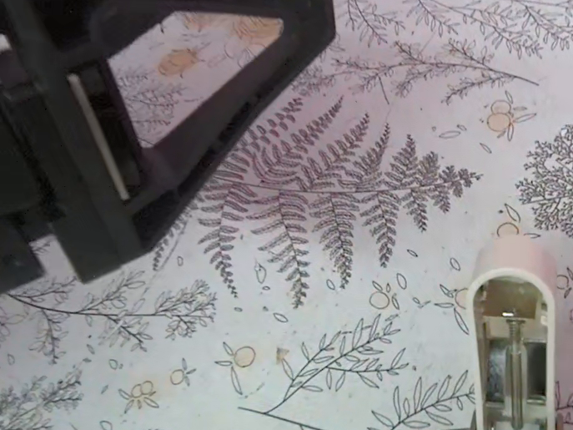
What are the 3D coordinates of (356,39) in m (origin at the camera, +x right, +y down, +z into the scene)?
(0.038, -0.083, 0.294)

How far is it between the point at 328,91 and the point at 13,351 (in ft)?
0.568

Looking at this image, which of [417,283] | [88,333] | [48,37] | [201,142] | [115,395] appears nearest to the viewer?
[48,37]

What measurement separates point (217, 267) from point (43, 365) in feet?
0.260

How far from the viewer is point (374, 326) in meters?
0.209

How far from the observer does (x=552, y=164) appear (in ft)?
0.694

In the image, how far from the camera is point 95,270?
0.145 m

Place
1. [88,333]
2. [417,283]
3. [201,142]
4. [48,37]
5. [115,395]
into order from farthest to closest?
[88,333] → [115,395] → [417,283] → [201,142] → [48,37]

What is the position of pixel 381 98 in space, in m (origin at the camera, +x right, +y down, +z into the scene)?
(0.046, -0.051, 0.267)

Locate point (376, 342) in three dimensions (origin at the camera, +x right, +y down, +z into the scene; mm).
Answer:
(34, 44, 205)

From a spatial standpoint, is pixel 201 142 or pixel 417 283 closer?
pixel 201 142

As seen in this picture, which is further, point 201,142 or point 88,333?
point 88,333

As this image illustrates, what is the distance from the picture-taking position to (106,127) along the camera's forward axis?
0.450 feet

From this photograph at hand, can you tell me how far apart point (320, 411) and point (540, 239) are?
0.101 m

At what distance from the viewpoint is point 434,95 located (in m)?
0.255

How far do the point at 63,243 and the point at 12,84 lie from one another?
0.033 meters

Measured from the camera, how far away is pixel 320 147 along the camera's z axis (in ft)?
0.873

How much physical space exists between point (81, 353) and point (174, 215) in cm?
13.5

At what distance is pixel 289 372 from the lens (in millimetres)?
214

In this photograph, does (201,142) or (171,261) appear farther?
(171,261)

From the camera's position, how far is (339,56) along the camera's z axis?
0.960 feet

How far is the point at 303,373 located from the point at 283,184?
0.085 metres

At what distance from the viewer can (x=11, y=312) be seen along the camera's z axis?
28.7 cm
